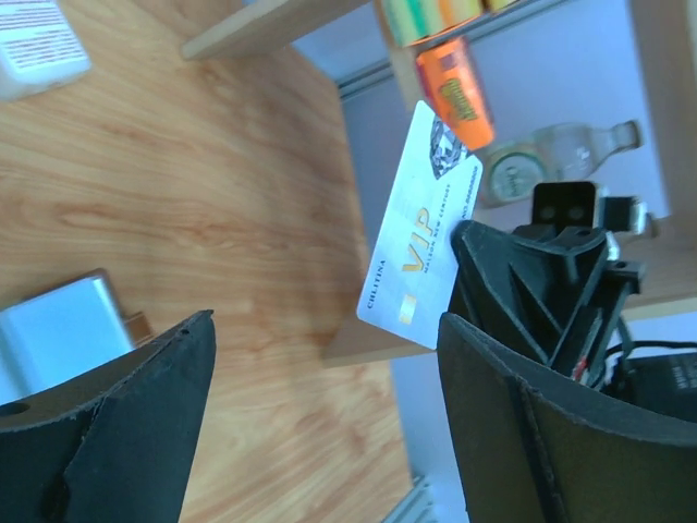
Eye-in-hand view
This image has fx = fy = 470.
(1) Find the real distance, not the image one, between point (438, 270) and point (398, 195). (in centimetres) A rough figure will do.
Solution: 4
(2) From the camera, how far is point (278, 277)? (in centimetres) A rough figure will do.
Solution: 54
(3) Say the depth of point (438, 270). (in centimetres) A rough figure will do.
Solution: 19
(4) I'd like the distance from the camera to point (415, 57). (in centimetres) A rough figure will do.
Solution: 44
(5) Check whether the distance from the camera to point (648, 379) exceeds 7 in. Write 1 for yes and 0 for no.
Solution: 1
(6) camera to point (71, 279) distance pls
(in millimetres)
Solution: 312
